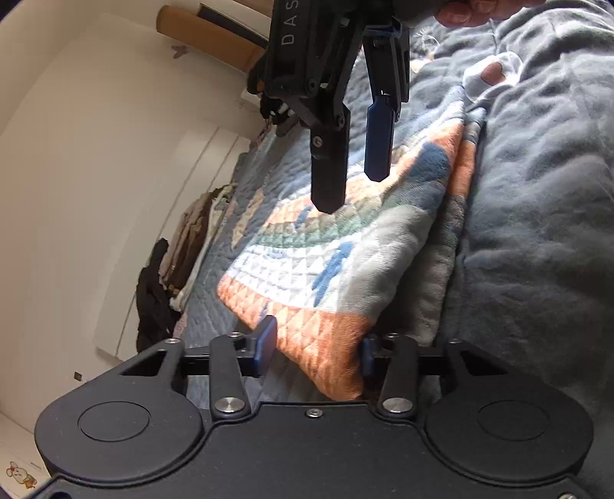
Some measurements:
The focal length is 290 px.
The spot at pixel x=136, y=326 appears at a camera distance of 1.509 m.
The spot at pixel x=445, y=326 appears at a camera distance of 0.134 m.
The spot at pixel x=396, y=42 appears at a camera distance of 0.142 m.
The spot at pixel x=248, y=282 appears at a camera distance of 0.380 m.
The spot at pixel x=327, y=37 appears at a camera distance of 0.100 m.
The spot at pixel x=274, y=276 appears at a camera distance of 0.333 m.
